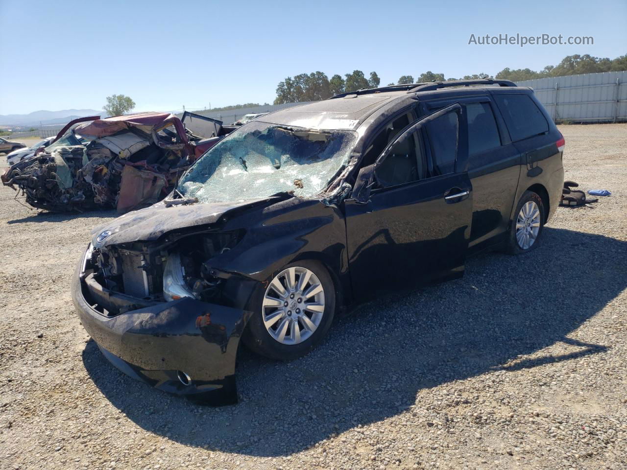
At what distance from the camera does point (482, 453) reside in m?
2.63

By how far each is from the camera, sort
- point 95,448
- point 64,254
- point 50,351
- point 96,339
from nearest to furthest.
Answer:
point 95,448 < point 96,339 < point 50,351 < point 64,254

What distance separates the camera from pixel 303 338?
12.0 feet

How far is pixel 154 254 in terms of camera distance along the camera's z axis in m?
3.45

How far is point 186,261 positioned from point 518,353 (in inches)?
100

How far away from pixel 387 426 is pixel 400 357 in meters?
0.86

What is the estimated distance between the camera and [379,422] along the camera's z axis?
9.66 ft

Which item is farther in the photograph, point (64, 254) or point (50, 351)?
point (64, 254)

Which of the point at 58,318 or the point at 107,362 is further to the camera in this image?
the point at 58,318

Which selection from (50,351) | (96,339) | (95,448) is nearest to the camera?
(95,448)

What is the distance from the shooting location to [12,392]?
3.50 metres

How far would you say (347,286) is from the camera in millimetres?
3869

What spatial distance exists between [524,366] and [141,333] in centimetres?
262

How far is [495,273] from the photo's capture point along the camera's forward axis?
208 inches

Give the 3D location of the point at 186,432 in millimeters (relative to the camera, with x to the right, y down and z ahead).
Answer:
(-765, 1194, 2963)

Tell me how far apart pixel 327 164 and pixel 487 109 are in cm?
215

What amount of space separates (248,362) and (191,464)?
1084 mm

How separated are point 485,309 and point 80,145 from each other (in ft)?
33.3

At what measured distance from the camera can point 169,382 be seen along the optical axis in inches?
123

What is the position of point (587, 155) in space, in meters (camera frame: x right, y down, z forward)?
(7.93, -2.29, 14.21)

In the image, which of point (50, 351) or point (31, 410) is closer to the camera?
point (31, 410)

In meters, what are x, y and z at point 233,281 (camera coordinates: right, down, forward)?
(-0.54, 0.31, 3.29)

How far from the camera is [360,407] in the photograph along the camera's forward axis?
10.2 ft
